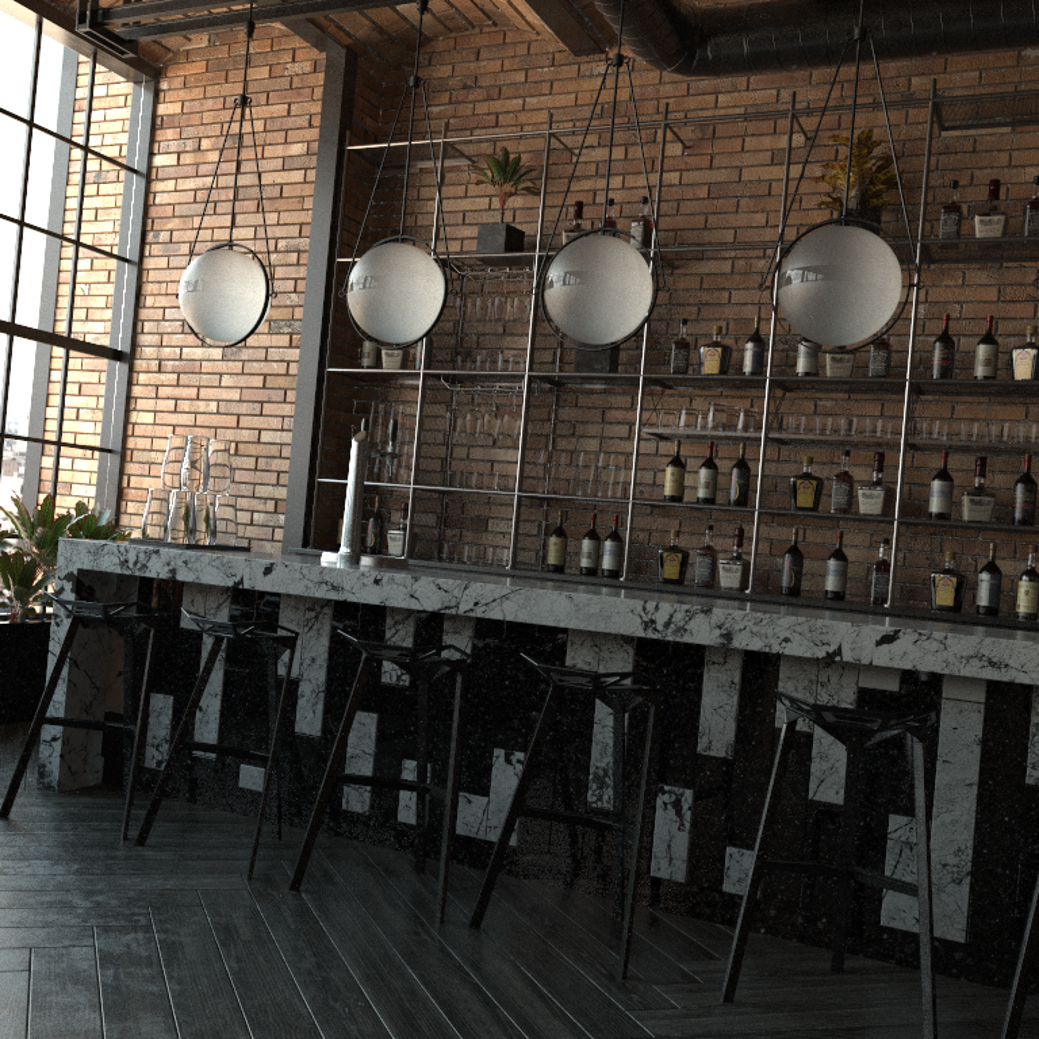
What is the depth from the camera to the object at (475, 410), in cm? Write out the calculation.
Edge pixels: (480, 385), (469, 436)
Real span parallel to the image plane ≈ 25.2 cm
Span in the image = √((480 − 469)² + (436 − 385)²) = 52 px
Focal length ≈ 1200 px
Distance = focal length × real span / span in the image = 1200 × 25.2 / 52 = 581.5 cm
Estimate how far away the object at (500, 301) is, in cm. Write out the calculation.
Edge pixels: (499, 276), (498, 321)
Real span parallel to the image plane ≈ 22.7 cm
Span in the image = √((499 − 498)² + (321 − 276)²) = 45 px
Distance = focal length × real span / span in the image = 1200 × 22.7 / 45 = 605.3 cm
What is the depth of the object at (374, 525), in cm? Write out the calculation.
Edge pixels: (376, 496), (374, 555)
Real span parallel to the image plane ≈ 30.1 cm
Span in the image = √((376 − 374)² + (555 − 496)²) = 59 px
Distance = focal length × real span / span in the image = 1200 × 30.1 / 59 = 612.2 cm
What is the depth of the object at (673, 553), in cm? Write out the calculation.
Edge pixels: (673, 528), (673, 584)
Real span parallel to the image plane ≈ 25.5 cm
Span in the image = 584 − 528 = 56 px
Distance = focal length × real span / span in the image = 1200 × 25.5 / 56 = 546.4 cm
